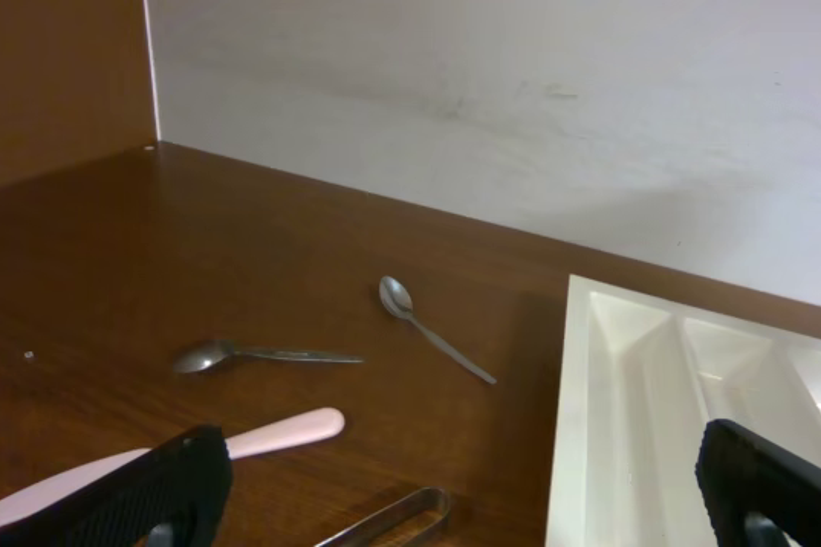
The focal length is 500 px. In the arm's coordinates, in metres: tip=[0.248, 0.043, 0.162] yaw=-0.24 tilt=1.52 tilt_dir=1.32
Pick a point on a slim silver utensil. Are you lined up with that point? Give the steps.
Slim silver utensil: pixel (396, 300)
Where the gripper would land if it went straight down: below the picture
Offset right in the picture ≈ -0.031 m
Offset up in the picture ≈ 0.304 m
Picture right, in the arm's axes = (cos(yaw), sin(yaw)) = (cos(-0.24), sin(-0.24)) = (0.971, -0.238)
Picture up, in the arm's axes = (-sin(yaw), cos(yaw)) = (0.238, 0.971)
Move = offset right × picture right + offset up × picture up = -0.031 × (0.971, -0.238) + 0.304 × (0.238, 0.971) = (0.042, 0.303) m
Target = tip + move = (0.248, 0.043) + (0.042, 0.303) = (0.290, 0.346) m
Distance to move = √(0.042² + 0.303²) = 0.306 m
Lined up (within 0.02 m)? 0.306 ≥ 0.02, so no
